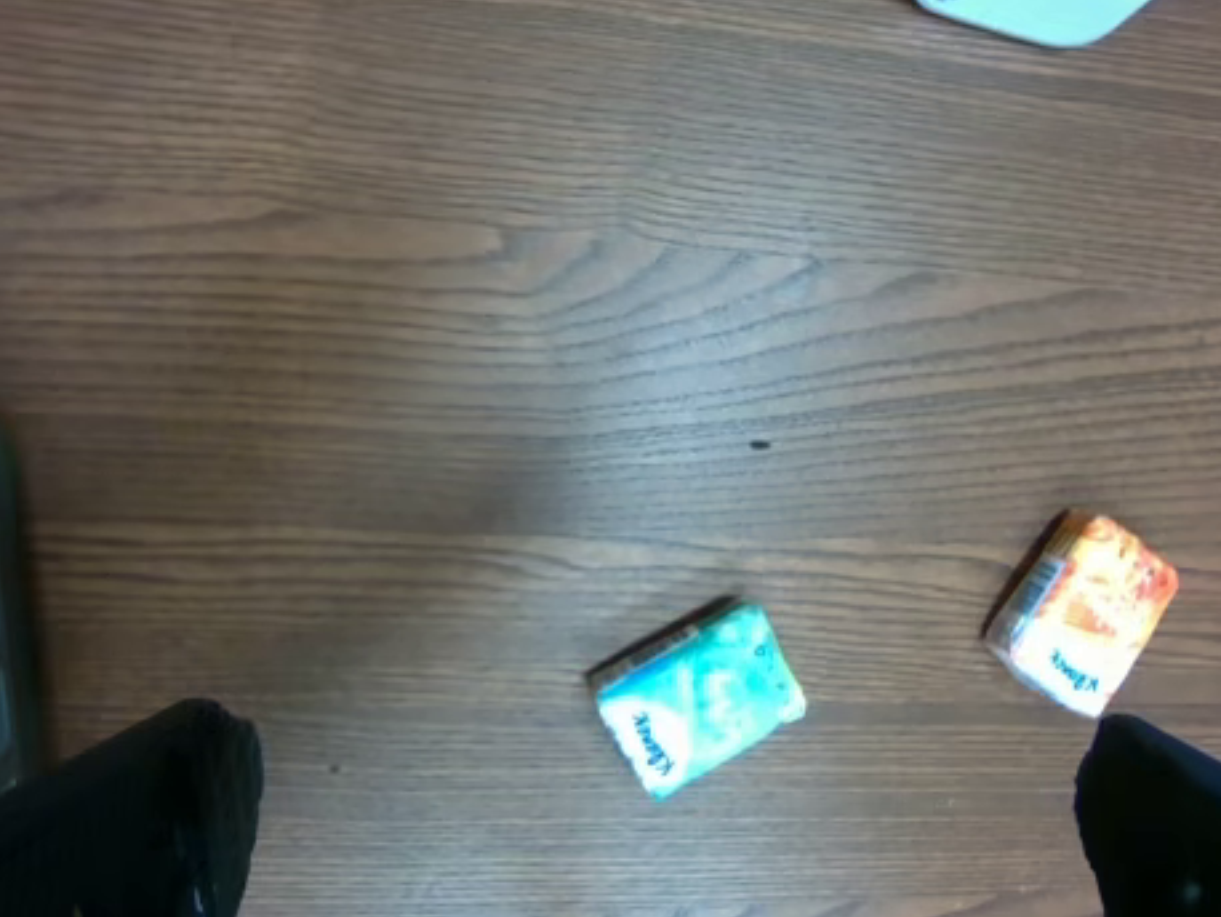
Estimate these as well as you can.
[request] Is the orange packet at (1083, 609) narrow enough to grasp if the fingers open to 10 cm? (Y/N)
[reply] Y
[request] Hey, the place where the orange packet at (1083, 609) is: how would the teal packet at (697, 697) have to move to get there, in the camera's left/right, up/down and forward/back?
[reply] right by 16.6 cm, up by 2.9 cm, forward by 2.6 cm
